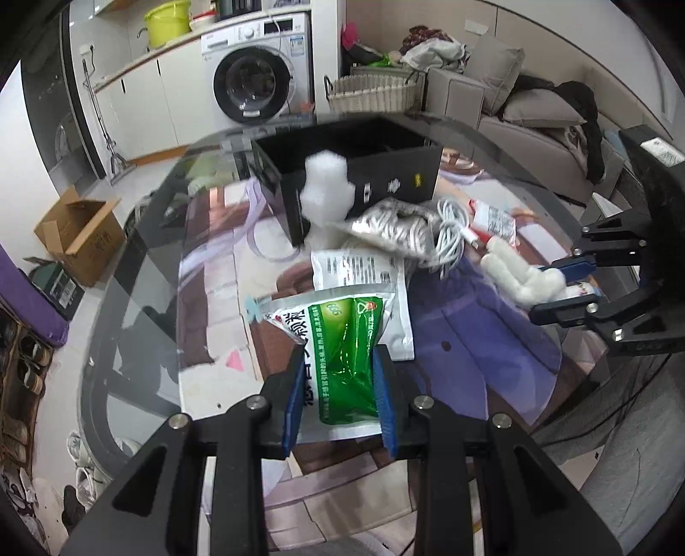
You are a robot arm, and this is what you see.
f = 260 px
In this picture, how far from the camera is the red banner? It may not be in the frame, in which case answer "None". None
quick q: the black box @ [385, 171] farther from cam than point [502, 406]? (yes/no)
It may not be in the frame, in which case answer "None". Yes.
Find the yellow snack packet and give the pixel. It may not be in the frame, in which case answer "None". None
the depth at point [523, 164]? 104.0 centimetres.
Do you see a green packet anywhere? (yes/no) Yes.
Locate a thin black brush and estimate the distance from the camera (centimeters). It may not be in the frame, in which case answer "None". None
Check which of point [306, 300] and point [140, 149] is farther from the camera. Point [140, 149].
